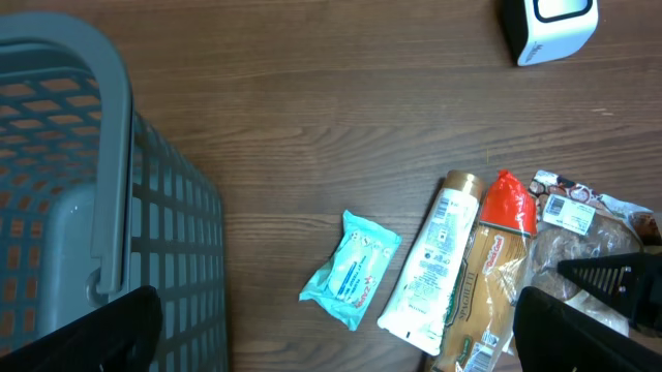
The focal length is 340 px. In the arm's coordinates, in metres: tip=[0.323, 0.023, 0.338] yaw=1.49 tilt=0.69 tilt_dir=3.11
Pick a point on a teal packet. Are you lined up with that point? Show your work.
Teal packet: at (341, 285)
Going straight down, the gripper lands at: (342, 274)
Offset right in the image ≈ -0.002 m
Offset up in the image ≈ -0.012 m
Image right, in the arm's axes = (cos(yaw), sin(yaw)) = (cos(1.49), sin(1.49)) = (0.081, 0.997)
Image up, in the arm's axes = (-sin(yaw), cos(yaw)) = (-0.997, 0.081)
Move = offset right × image right + offset up × image up = -0.002 × (0.081, 0.997) + (-0.012) × (-0.997, 0.081) = (0.012, -0.003) m
Goal = tip + move = (0.323, 0.023) + (0.012, -0.003) = (0.335, 0.020) m
Distance to move = √(0.012² + (-0.003)²) = 0.012 m
Lined up (within 0.02 m)? 0.012 < 0.02, so yes
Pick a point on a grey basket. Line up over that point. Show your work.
Grey basket: at (111, 210)
Going straight down, the gripper lands at: (342, 274)
Offset right in the image ≈ -0.118 m
Offset up in the image ≈ 0.039 m
Image right, in the arm's axes = (cos(yaw), sin(yaw)) = (cos(1.49), sin(1.49)) = (0.081, 0.997)
Image up, in the arm's axes = (-sin(yaw), cos(yaw)) = (-0.997, 0.081)
Move = offset right × image right + offset up × image up = -0.118 × (0.081, 0.997) + 0.039 × (-0.997, 0.081) = (-0.048, -0.114) m
Goal = tip + move = (0.323, 0.023) + (-0.048, -0.114) = (0.275, -0.091) m
Distance to move = √((-0.048)² + (-0.114)²) = 0.124 m
Lined up to begin with (within 0.02 m)? 0.124 ≥ 0.02, so no
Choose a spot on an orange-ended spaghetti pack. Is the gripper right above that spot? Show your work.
Orange-ended spaghetti pack: at (479, 320)
Going straight down, the gripper lands at: (342, 274)
Offset right in the image ≈ 0.148 m
Offset up in the image ≈ -0.047 m
Image right, in the arm's axes = (cos(yaw), sin(yaw)) = (cos(1.49), sin(1.49)) = (0.081, 0.997)
Image up, in the arm's axes = (-sin(yaw), cos(yaw)) = (-0.997, 0.081)
Move = offset right × image right + offset up × image up = 0.148 × (0.081, 0.997) + (-0.047) × (-0.997, 0.081) = (0.059, 0.144) m
Goal = tip + move = (0.323, 0.023) + (0.059, 0.144) = (0.382, 0.167) m
Distance to move = √(0.059² + 0.144²) = 0.156 m
Lined up (within 0.02 m)? 0.156 ≥ 0.02, so no
